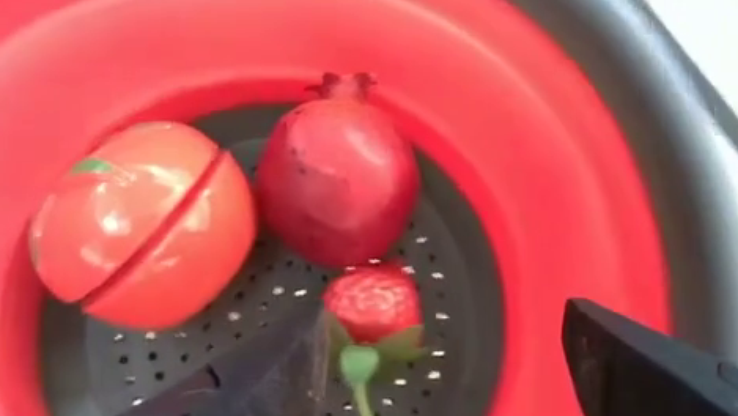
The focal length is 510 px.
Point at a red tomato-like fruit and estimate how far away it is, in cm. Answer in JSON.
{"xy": [337, 177], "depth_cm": 13.3}
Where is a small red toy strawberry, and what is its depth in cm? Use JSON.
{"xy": [372, 297], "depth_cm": 14.4}
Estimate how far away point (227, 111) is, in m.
0.153
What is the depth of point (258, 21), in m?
0.139
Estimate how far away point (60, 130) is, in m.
0.130
